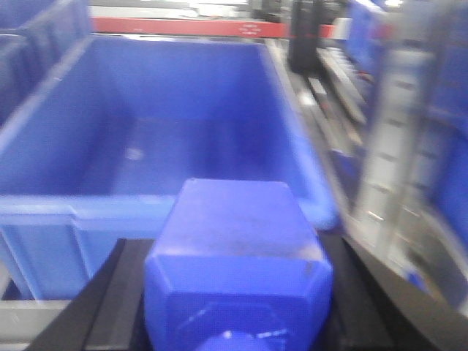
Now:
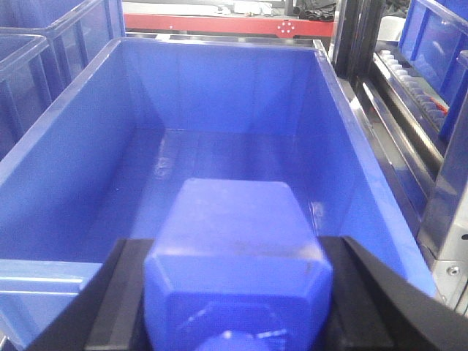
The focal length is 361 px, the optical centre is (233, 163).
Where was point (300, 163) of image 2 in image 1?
[254, 143]
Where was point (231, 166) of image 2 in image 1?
[194, 147]
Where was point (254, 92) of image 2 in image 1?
[213, 83]
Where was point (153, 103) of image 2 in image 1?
[123, 95]
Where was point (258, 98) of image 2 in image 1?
[217, 88]
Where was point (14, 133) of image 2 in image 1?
out of view
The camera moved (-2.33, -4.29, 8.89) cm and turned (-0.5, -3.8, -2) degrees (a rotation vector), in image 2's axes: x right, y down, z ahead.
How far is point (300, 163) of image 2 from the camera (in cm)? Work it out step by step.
Match in image 1: (254, 143)
Lens distortion: small
With the camera's turn undone = (254, 143) rotated by (0.5, 3.8, 2) degrees = (279, 141)
Parallax in y = 141 - 163 = -22 px
Pixels from centre = 141 - 163 = -22 px
Depth = (focal length × move down - pixels from centre × move ahead) / parallax = (361 × (-4.29) - (-22) × 8.89) / (-22) = (-1548.69 - (-195.58)) / (-22) = -1353.11 / (-22) = 61.5 cm
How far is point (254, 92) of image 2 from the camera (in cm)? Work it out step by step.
Match in image 1: (213, 83)
Lens distortion: small
With the camera's turn undone = (213, 83) rotated by (0.5, 3.8, 2) degrees = (240, 80)
Parallax in x = 240 - 254 = -14 px
Pixels from centre = 240 - 233 = 7 px
Depth = (focal length × move right - pixels from centre × move ahead) / parallax = (361 × (-2.33) - 7 × 8.89) / (-14) = (-841.13 - 62.23) / (-14) = -903.36 / (-14) = 64.5 cm
